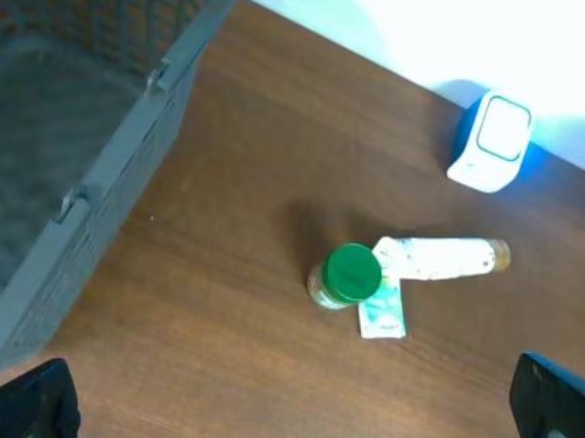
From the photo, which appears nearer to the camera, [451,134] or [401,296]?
[401,296]

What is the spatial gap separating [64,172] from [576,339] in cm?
74.1

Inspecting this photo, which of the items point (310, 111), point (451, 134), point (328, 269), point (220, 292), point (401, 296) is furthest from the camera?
point (451, 134)

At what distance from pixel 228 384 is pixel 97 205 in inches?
12.37

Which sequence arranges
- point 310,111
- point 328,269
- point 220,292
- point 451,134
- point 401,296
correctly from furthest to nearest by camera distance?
point 451,134 > point 310,111 > point 401,296 > point 220,292 > point 328,269

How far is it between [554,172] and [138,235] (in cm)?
66.9

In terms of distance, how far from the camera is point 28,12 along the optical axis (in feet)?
1.75

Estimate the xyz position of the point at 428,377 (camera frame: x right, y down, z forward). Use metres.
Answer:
(0.177, 0.206, 0.569)

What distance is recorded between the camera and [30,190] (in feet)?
1.68

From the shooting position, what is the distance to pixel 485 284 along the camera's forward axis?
0.64 m

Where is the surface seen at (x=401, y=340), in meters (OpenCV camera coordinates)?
(0.142, 0.160, 0.577)

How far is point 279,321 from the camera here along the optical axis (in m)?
0.55

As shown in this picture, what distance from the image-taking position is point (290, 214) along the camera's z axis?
596 millimetres

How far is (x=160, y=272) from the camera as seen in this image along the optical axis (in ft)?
1.74

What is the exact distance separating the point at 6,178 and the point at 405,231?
509mm

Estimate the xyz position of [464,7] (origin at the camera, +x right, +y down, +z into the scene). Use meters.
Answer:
(0.231, -0.285, 0.595)

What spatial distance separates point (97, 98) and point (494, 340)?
62.1 cm

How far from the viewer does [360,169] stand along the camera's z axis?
25.43 inches

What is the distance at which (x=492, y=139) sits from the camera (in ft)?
2.09

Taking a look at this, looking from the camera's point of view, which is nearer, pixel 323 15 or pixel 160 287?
pixel 160 287

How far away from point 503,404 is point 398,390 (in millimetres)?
155

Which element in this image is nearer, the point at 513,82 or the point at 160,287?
the point at 160,287

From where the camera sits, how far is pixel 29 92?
0.55 meters
